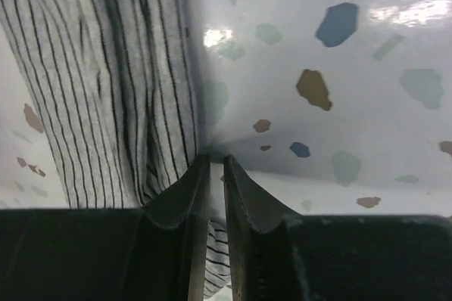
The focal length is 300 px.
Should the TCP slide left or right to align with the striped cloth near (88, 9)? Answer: Confirmed: left.
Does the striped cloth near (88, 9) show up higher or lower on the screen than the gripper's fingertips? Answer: In the image, the striped cloth near (88, 9) appears higher than the gripper's fingertips.
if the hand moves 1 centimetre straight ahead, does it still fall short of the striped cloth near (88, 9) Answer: Yes.
